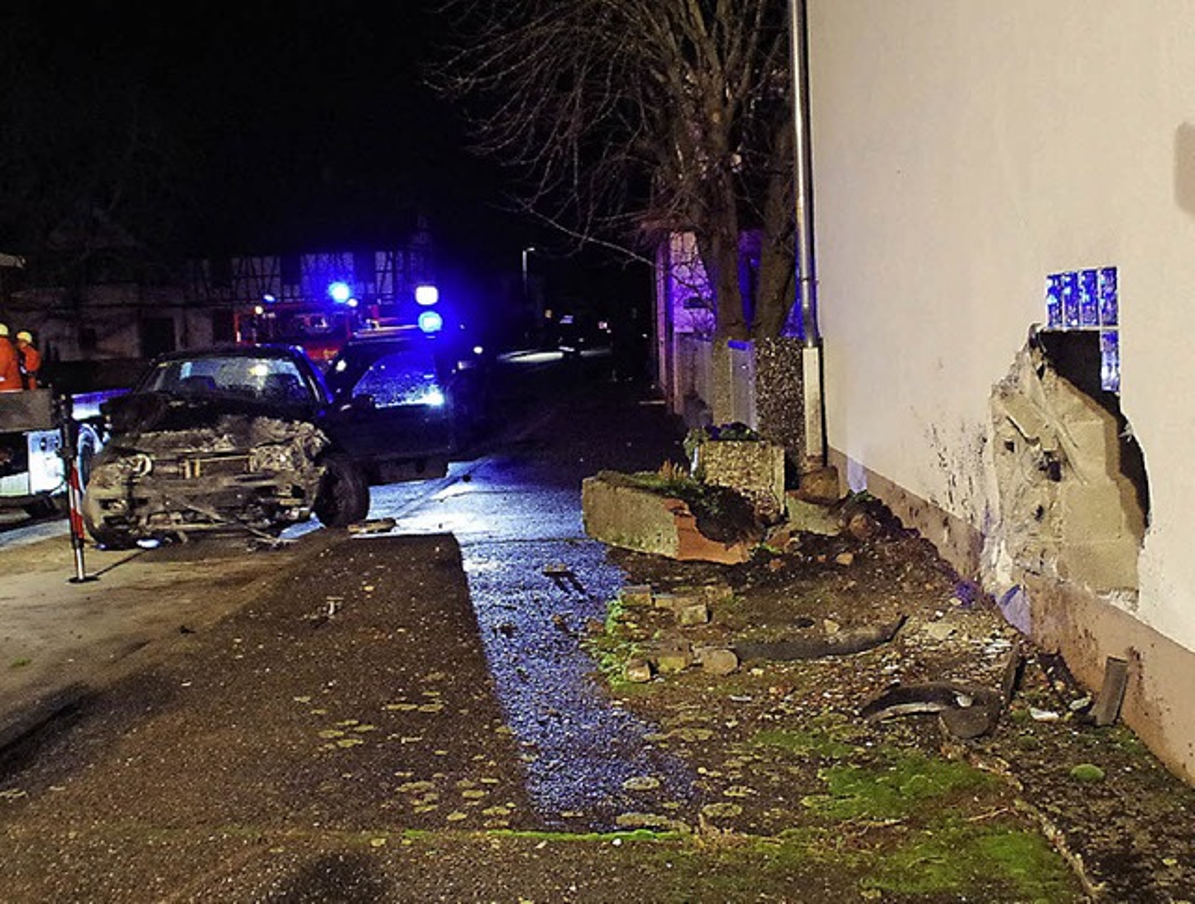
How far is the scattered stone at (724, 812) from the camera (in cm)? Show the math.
Edges: (700, 810), (743, 810)
Actual size: about 16.0 cm
Size in pixels = 743 - 700 = 43 px
Focal length: about 1280 px
Distance from the camera = focal length * actual size / size in pixels = 1280 * 16.0 / 43 = 476.3 cm
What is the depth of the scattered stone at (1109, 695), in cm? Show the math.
Edges: (1122, 657), (1101, 726)
Actual size: about 28.6 cm
Size in pixels = sqrt((1122 - 1101)^2 + (726 - 657)^2) = 72 px
Distance from the camera = focal length * actual size / size in pixels = 1280 * 28.6 / 72 = 508.4 cm
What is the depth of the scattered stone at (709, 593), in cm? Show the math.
Edges: (685, 601), (733, 590)
Actual size: about 32.3 cm
Size in pixels = sqrt((733 - 685)^2 + (601 - 590)^2) = 49 px
Distance from the camera = focal length * actual size / size in pixels = 1280 * 32.3 / 49 = 843.8 cm
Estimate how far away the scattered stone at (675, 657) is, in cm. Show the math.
Edges: (653, 658), (692, 658)
Actual size: about 20.4 cm
Size in pixels = 692 - 653 = 39 px
Distance from the camera = focal length * actual size / size in pixels = 1280 * 20.4 / 39 = 669.5 cm
